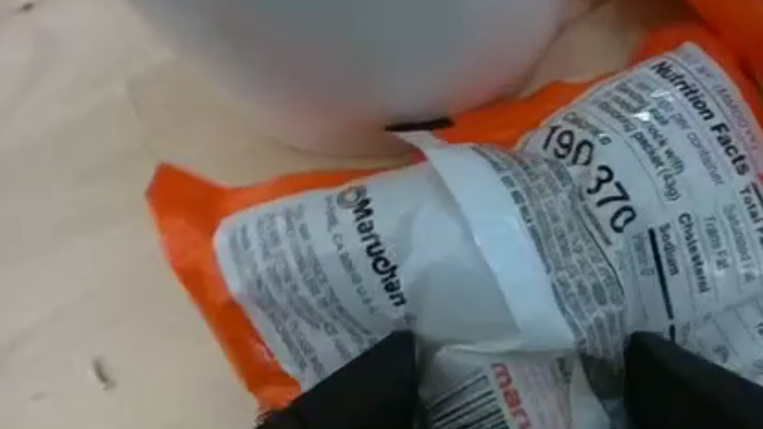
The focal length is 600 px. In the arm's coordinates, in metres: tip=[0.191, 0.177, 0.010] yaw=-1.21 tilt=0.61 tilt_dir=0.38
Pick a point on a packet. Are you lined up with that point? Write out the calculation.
Packet: pixel (609, 253)
Where the gripper would land if lowered vertically: (522, 362)
Error right in the picture: about 0.015 m
Error up in the picture: about 0.017 m
Picture right, in the arm's axes = (cos(yaw), sin(yaw)) = (cos(-1.21), sin(-1.21)) = (0.353, -0.936)
Picture up, in the arm's axes = (-sin(yaw), cos(yaw)) = (0.936, 0.353)
Move = error right * picture right + error up * picture up = 0.015 * (0.353, -0.936) + 0.017 * (0.936, 0.353) = (0.021, -0.008) m
New position = tip + move = (0.191, 0.177) + (0.021, -0.008) = (0.212, 0.169) m
Distance to move = sqrt(0.021^2 + (-0.008)^2) = 0.022 m
Lined up (within 0.02 m)? 0.022 >= 0.02, so no
